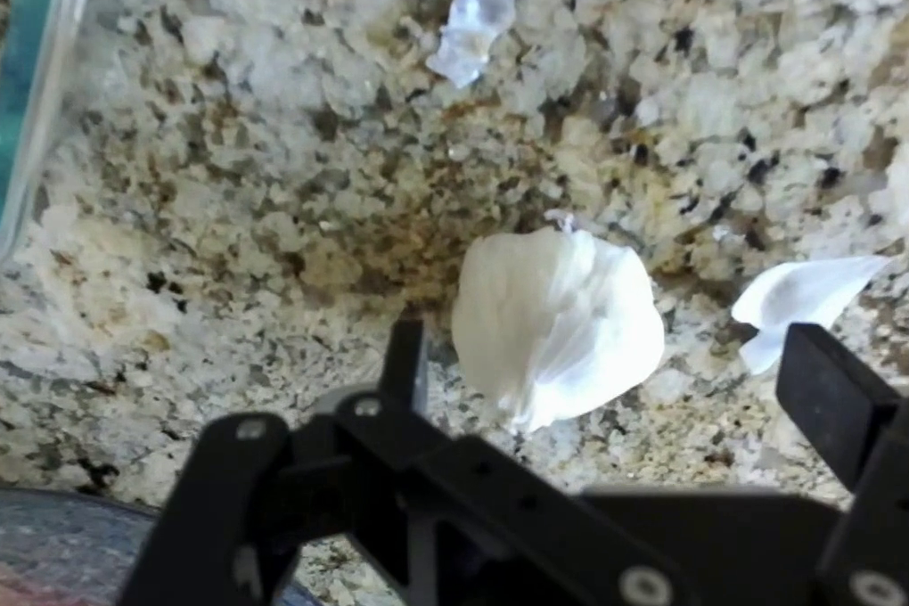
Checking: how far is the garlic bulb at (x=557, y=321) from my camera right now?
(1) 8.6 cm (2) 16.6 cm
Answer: 2
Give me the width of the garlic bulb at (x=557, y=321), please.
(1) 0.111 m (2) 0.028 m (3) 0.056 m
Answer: 3
